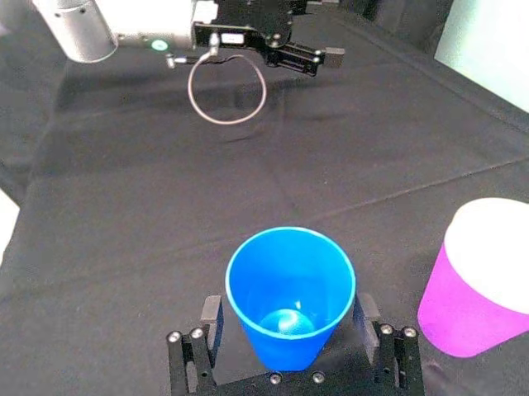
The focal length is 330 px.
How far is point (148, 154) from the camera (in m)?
0.372
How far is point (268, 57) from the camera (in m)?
0.322
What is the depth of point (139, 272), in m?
0.262
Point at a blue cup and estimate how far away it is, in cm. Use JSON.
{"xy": [291, 280], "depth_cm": 21.3}
